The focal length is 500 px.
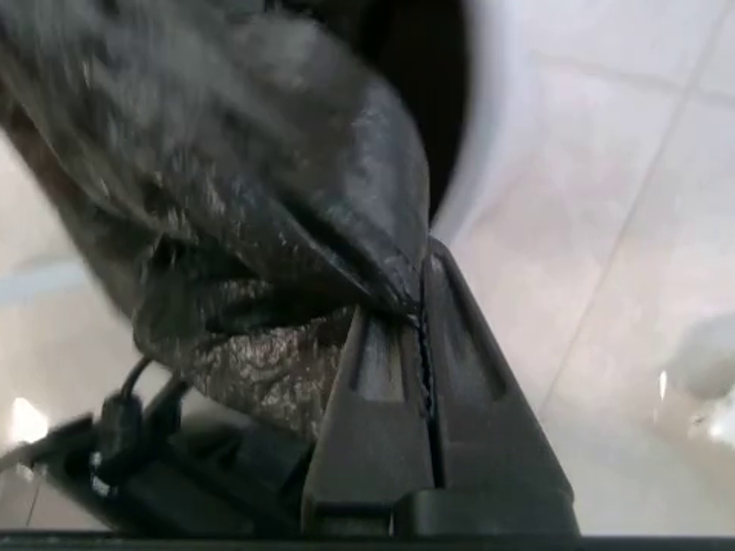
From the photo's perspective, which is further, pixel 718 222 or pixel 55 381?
pixel 55 381

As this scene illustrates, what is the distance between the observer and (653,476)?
0.462 metres

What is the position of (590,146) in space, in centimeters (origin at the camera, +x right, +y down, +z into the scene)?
(19.9, -11.6, 43.7)

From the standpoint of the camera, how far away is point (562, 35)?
1.375 ft

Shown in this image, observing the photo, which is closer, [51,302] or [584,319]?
[584,319]

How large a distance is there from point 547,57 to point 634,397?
323mm

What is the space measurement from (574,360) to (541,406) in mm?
60

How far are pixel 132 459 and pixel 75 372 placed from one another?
55.1 cm

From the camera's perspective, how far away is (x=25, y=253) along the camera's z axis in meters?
0.868

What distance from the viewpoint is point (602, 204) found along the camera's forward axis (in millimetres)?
448

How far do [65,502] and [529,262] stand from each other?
449mm

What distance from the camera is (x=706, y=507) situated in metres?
0.443

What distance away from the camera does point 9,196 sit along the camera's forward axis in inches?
33.52

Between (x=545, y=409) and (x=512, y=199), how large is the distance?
0.216 m

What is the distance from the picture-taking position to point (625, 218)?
44.3 centimetres

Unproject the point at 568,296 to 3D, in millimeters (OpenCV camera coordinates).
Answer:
(196, 20, 477)

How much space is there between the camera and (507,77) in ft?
1.445

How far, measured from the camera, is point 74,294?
834 mm

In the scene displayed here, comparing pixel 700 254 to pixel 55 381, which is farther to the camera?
pixel 55 381

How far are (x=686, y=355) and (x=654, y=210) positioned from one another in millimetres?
135

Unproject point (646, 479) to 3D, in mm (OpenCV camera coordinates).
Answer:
(267, 196, 464)
